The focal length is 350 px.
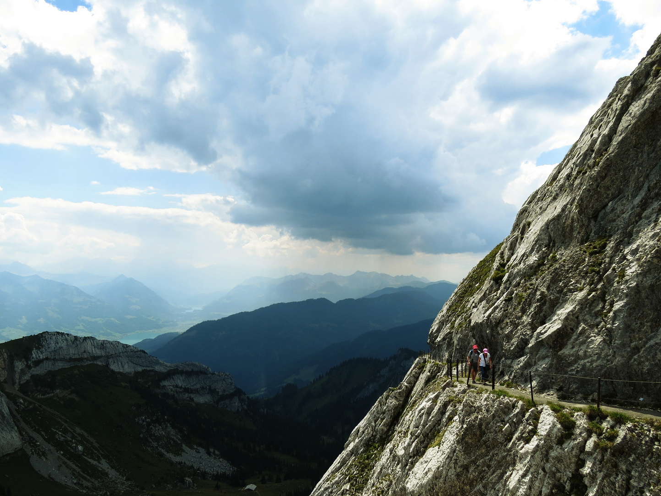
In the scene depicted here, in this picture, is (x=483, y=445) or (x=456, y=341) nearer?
(x=483, y=445)

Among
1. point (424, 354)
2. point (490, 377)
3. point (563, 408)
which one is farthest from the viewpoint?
point (424, 354)

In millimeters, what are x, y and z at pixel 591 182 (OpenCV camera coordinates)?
(17488, -4405, 23763)

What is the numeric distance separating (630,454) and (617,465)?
2.18ft

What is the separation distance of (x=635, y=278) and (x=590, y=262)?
125 inches

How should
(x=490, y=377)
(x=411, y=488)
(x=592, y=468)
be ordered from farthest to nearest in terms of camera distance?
(x=490, y=377)
(x=411, y=488)
(x=592, y=468)

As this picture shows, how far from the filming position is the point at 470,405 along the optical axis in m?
22.0

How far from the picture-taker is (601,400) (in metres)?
19.1

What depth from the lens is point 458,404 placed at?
76.5 feet

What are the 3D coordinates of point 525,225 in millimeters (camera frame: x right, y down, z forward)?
(18267, -2121, 33132)

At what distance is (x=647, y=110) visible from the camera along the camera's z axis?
21674 mm

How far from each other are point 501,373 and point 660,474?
1202 centimetres

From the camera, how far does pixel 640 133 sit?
22.0m

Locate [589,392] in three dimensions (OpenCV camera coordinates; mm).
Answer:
(14236, 7952, 19507)

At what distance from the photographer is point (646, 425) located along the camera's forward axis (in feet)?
48.4

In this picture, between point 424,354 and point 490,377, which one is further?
point 424,354

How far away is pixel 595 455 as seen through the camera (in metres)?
15.1

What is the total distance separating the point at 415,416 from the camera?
28.2 meters

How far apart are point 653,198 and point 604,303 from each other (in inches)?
257

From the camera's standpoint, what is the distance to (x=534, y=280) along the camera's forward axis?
84.1 feet

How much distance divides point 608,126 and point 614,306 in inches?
521

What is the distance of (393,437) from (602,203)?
24985mm

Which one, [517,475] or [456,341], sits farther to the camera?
[456,341]
